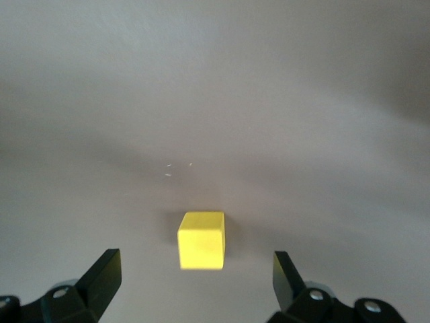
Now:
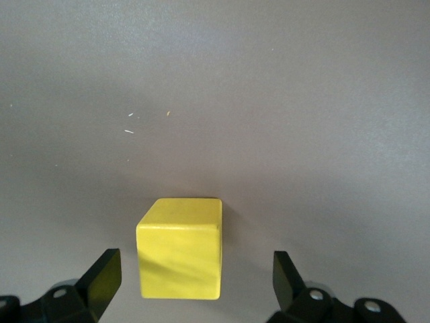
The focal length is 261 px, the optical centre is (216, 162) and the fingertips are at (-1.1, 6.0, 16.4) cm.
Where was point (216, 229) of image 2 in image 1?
[220, 231]
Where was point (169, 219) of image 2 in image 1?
[194, 225]
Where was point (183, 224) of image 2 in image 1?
[201, 228]
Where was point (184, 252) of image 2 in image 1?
[203, 244]
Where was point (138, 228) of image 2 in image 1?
[178, 232]
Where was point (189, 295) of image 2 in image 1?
[206, 266]
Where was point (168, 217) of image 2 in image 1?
[194, 224]
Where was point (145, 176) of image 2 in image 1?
[178, 199]
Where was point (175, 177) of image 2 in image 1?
[196, 199]
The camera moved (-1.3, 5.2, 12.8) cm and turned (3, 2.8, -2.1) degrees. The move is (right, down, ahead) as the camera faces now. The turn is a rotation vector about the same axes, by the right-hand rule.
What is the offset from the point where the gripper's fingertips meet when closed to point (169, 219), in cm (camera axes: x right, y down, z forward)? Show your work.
Match in image 1: (194, 225)
Lens distortion: small, but the parallax is too slight for a reliable depth
Depth ≈ 15.9 cm
Right of the camera = (x − centre x) × depth / focal length = (169 − 216) × 15.9 / 261 = -2.9 cm
Down from the camera = (y − centre y) × depth / focal length = (219 − 162) × 15.9 / 261 = 3.5 cm
From the fingertips = (right, down, depth) − fingertips = (-2.9, 3.5, 15.9) − (-1.1, 6.0, 16.4) = (-1.8, -2.5, -0.5) cm
Between the fingers? no
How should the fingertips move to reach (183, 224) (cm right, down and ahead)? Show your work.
Match in image 1: (201, 228)
Lens distortion: small, but the parallax is too slight for a reliable depth
Depth ≈ 15.2 cm
Right of the camera = (x − centre x) × depth / focal length = (183 − 216) × 15.2 / 261 = -1.9 cm
Down from the camera = (y − centre y) × depth / focal length = (224 − 162) × 15.2 / 261 = 3.6 cm
From the fingertips = (right, down, depth) − fingertips = (-1.9, 3.6, 15.2) − (-1.1, 6.0, 16.4) = (-0.8, -2.4, -1.2) cm
Between the fingers? no
